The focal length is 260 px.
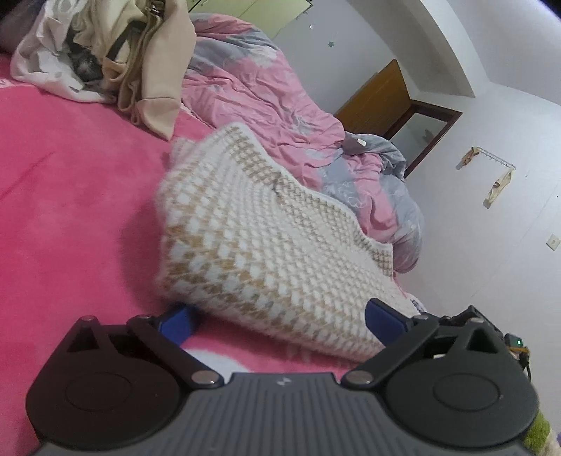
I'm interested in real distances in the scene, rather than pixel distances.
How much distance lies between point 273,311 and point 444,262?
5.967 feet

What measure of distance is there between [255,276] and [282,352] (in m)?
0.065

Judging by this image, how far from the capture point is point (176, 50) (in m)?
0.316

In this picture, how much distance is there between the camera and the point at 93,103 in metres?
0.247

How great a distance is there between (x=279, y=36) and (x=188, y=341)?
2753mm

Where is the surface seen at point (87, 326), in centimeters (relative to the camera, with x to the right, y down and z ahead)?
(-7.1, 3.2, 7.2)

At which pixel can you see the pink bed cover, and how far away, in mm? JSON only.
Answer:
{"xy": [70, 210], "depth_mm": 117}

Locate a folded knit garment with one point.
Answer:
(267,242)

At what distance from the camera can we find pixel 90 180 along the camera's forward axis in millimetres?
149

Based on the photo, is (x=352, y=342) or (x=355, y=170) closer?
(x=352, y=342)

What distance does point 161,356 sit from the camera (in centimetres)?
6.7

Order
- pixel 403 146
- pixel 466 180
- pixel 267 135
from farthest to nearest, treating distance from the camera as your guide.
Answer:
pixel 403 146
pixel 466 180
pixel 267 135

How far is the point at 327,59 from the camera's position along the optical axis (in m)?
2.189

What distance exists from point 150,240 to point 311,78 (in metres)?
2.706

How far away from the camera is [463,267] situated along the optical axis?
1.426 meters

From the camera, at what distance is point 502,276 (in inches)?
46.31

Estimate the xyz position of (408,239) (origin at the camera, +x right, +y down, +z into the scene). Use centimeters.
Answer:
(44.8, -0.1, 84.8)

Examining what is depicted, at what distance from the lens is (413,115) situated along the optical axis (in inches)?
104.50

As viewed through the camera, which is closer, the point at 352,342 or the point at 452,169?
the point at 352,342
